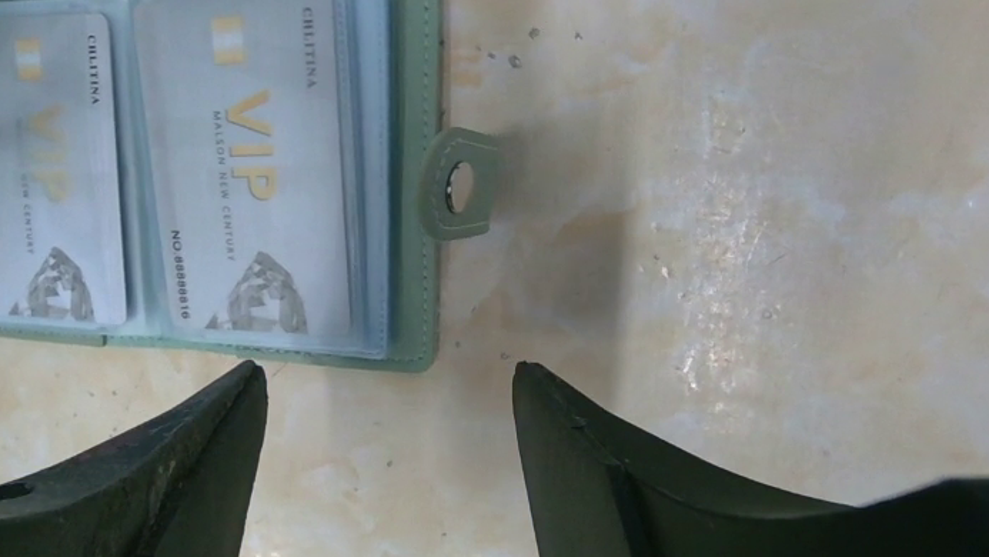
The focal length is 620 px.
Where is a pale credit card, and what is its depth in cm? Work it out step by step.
Position in the image: (27, 83)
Edges: (23, 16), (42, 324)
Apparent size = sqrt((42 - 23)^2 + (324 - 16)^2) = 309 px
Actual size ≈ 8.9 cm
Distance from the camera = focal length * actual size / apparent size = 620 * 8.9 / 309 = 17.9 cm
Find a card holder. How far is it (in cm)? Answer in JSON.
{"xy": [410, 282], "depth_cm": 16.6}
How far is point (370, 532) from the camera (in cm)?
19.0
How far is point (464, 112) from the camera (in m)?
0.154
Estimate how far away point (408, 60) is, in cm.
15.2
